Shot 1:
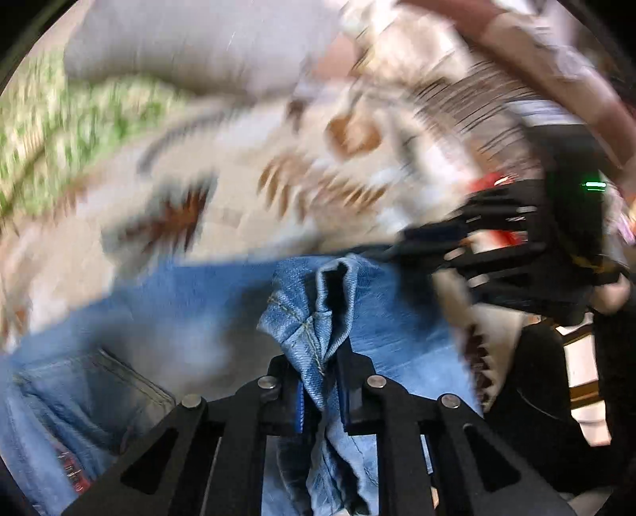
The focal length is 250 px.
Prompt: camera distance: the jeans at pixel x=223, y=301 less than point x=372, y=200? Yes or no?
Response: Yes

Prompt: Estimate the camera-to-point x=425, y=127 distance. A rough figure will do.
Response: 42 centimeters

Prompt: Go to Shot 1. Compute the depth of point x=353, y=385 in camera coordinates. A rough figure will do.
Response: 8 centimeters

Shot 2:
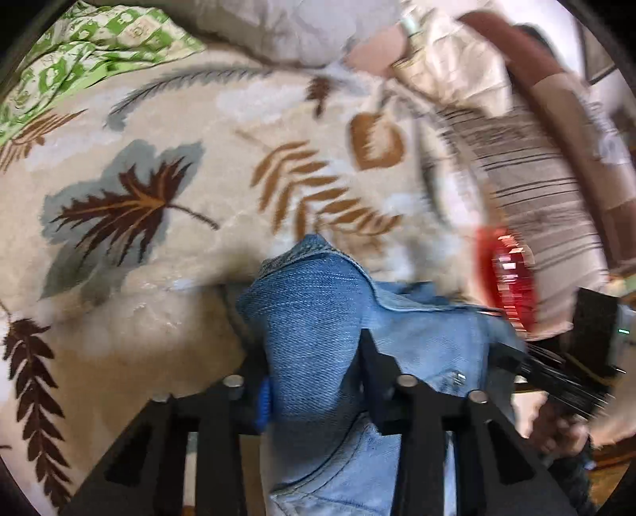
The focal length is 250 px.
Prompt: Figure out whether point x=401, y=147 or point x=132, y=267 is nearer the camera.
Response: Point x=132, y=267

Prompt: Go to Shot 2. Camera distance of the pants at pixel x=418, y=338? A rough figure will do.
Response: 13 centimeters

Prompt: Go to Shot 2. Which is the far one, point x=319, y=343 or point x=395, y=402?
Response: Point x=319, y=343

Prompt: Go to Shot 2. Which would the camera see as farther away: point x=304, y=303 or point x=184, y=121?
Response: Point x=184, y=121

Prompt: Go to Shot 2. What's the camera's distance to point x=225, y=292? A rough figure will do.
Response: 15 centimeters

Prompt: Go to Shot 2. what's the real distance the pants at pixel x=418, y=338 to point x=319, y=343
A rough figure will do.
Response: 7 centimeters

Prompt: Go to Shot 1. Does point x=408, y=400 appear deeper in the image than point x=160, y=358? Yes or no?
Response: No

